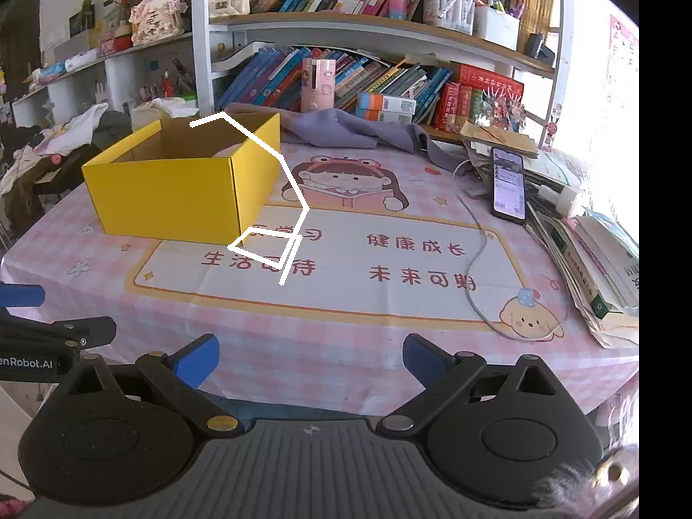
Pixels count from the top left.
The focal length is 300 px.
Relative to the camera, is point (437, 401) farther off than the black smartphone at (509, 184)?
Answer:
No
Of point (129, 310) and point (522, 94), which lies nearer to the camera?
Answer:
Point (129, 310)
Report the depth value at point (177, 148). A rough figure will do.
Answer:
50 centimetres
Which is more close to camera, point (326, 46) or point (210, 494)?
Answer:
Point (210, 494)
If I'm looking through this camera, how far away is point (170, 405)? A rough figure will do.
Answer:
6 centimetres
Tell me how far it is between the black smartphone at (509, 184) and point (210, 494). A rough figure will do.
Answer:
61 centimetres
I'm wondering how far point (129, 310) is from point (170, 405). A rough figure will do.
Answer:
29 centimetres
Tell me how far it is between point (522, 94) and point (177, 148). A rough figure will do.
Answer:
91 centimetres
